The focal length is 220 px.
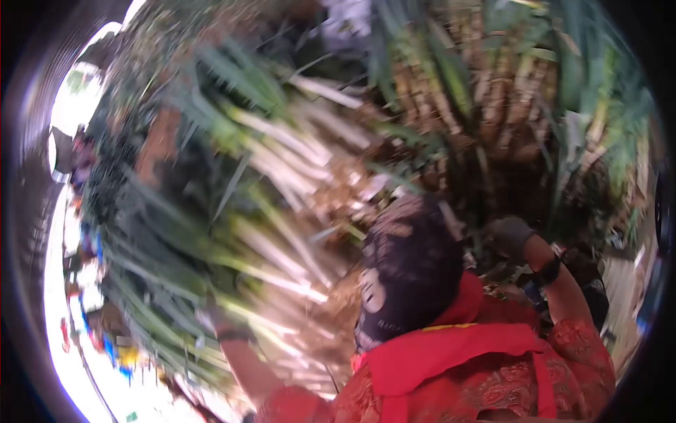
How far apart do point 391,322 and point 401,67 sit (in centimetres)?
68.2

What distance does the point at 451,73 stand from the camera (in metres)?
0.459

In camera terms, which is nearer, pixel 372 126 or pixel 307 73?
pixel 372 126

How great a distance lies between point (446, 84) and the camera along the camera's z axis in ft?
1.539

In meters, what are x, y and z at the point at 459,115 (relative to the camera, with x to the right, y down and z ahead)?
(0.301, -0.242, 0.464)

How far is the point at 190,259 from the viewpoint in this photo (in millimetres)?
546

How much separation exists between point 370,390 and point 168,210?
771mm

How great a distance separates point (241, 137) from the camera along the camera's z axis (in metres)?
0.601

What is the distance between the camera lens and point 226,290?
585mm

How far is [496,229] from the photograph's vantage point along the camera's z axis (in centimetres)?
37.2

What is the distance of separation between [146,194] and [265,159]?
1.783 feet

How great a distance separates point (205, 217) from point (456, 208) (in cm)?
76.4

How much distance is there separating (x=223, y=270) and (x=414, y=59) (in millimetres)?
878

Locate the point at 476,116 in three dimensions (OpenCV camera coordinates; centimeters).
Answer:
(34.5, -23.7, 44.5)

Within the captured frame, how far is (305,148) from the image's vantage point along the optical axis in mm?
588

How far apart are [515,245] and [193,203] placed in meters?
0.886

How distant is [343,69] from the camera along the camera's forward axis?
68.8 centimetres

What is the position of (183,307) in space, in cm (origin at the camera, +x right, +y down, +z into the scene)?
(-53.3, 32.9, 52.0)

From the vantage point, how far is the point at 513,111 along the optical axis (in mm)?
356
